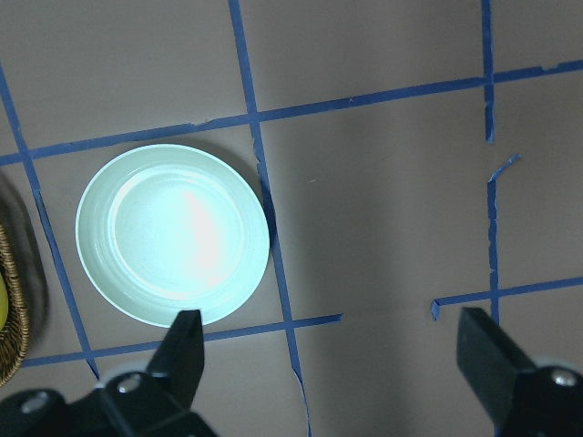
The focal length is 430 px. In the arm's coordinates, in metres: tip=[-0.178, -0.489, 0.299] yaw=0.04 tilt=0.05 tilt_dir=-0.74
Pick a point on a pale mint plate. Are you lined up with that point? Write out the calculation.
Pale mint plate: at (174, 235)
Where the gripper would land: (306, 185)
Error right in the picture ≈ -0.141 m
Error up in the picture ≈ -0.049 m
Picture right, in the arm's axes = (cos(yaw), sin(yaw)) = (cos(0.04), sin(0.04)) = (0.999, 0.040)
Picture up, in the arm's axes = (-sin(yaw), cos(yaw)) = (-0.040, 0.999)
Move = error right * picture right + error up * picture up = -0.141 * (0.999, 0.040) + (-0.049) * (-0.040, 0.999) = (-0.139, -0.055) m
Goal = tip + move = (-0.178, -0.489) + (-0.139, -0.055) = (-0.317, -0.544) m
Length of the move = sqrt((-0.139)^2 + (-0.055)^2) = 0.149 m
Lined up (within 0.02 m)? 0.149 >= 0.02, so no
